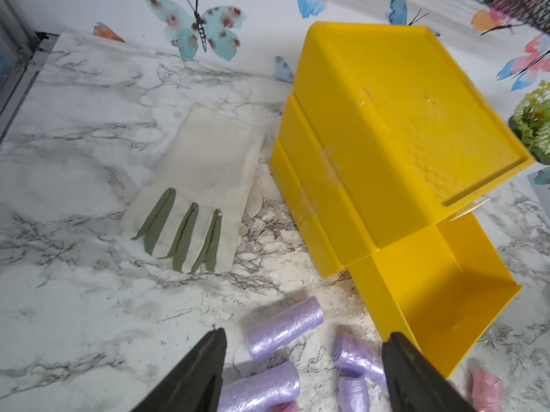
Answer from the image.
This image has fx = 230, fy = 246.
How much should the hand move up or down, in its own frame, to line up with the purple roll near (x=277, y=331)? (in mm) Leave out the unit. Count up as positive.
-163

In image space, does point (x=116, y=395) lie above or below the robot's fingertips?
below

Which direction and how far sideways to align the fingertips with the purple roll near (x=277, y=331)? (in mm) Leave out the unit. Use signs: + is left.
+31

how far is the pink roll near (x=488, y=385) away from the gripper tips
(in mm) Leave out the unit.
425

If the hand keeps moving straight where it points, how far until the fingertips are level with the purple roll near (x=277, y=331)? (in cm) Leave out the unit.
12.7

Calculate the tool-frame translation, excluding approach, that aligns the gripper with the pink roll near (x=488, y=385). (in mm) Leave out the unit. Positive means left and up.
(-280, -290)

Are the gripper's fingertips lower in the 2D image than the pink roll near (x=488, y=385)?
no

